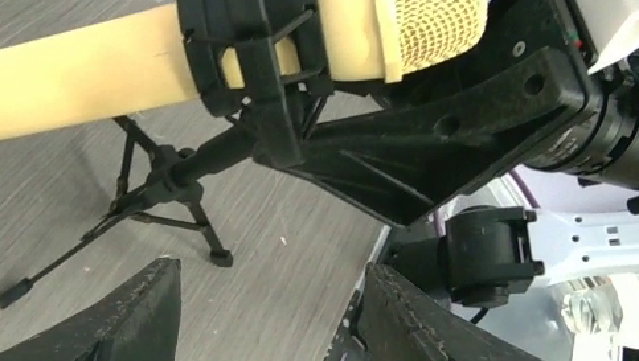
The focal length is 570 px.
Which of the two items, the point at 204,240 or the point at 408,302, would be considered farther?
the point at 204,240

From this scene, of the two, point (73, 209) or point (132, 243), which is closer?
point (73, 209)

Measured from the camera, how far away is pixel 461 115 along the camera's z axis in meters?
0.210

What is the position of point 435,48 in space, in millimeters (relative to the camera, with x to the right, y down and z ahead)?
(35, -40, 178)

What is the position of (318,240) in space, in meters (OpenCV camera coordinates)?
(-0.002, 0.057, 0.545)

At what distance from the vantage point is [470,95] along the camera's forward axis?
21.0 centimetres

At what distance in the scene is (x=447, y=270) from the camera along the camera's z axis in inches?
21.20

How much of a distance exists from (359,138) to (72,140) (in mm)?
249

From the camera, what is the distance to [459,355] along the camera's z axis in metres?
0.081

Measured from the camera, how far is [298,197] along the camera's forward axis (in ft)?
1.771

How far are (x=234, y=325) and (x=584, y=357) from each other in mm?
631

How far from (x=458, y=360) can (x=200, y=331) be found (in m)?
0.373

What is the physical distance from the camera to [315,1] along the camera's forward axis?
0.164 metres

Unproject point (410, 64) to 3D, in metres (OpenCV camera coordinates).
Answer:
(0.028, -0.036, 0.180)

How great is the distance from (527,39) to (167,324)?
0.171 m

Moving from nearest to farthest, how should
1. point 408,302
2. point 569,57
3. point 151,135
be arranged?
point 408,302 < point 569,57 < point 151,135

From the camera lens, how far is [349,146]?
0.229m

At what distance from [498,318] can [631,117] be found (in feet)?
1.775

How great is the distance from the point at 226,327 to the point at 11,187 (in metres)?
0.190

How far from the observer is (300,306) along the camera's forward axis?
0.505 meters

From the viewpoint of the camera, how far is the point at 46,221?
1.184 feet

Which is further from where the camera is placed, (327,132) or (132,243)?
(132,243)

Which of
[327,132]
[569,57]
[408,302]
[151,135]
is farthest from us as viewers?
[151,135]
